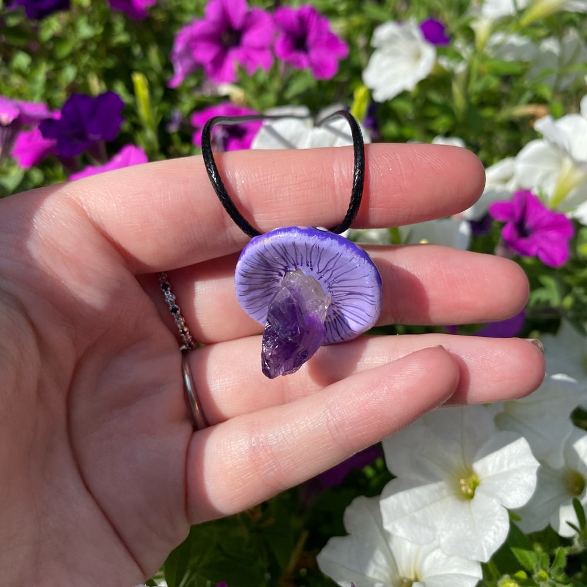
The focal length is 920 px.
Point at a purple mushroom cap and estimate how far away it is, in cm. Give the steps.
Pixel: (319, 265)
Edge pixels: (239, 256), (380, 299)
Size in pixels = √((380 - 239)² + (299 - 256)²) = 147 px
Real size ≈ 2.9 cm
Distance from the camera = focal length × real size / size in pixels = 920 × 2.9 / 147 = 18.1 cm
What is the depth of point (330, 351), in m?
0.198
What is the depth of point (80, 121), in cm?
24.3
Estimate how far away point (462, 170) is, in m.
0.191
